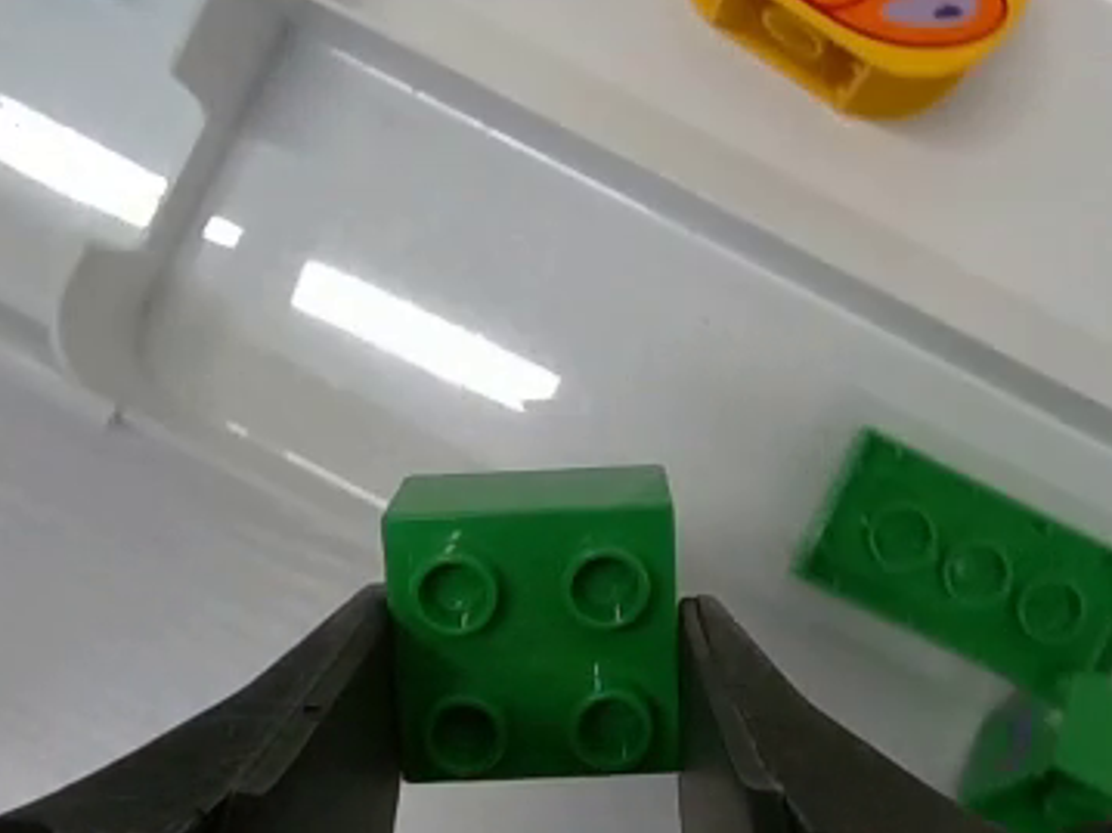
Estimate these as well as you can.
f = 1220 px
Scanning the photo from left to right, which object comes up first: the green lego at x=1094, y=760 or the small green plastic brick at x=531, y=580?
the small green plastic brick
Suppose a hand passes sideways just in front of the lens, blocking the green lego at x=1094, y=760 earlier than the small green plastic brick at x=531, y=580. From which side, left or right, did it enter?
right
If the green lego at x=1094, y=760 were picked up and set down right beside the small green plastic brick at x=531, y=580, would it have moved mostly toward the camera or away from the camera?
toward the camera
